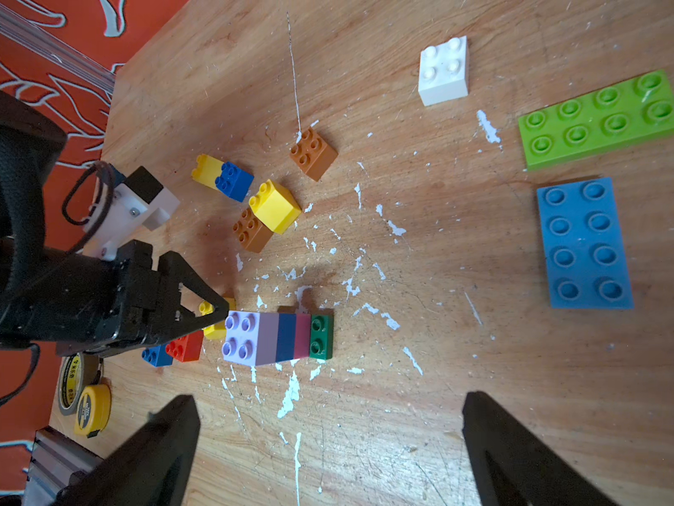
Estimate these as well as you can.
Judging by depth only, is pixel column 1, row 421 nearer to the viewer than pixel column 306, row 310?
no
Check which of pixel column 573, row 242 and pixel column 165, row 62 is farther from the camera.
pixel column 165, row 62
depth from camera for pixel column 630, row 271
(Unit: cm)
15 cm
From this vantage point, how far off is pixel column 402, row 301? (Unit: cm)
21 cm
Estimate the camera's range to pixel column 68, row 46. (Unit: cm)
62 cm
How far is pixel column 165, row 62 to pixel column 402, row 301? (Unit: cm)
62 cm
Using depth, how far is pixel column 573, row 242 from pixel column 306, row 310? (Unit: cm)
19 cm
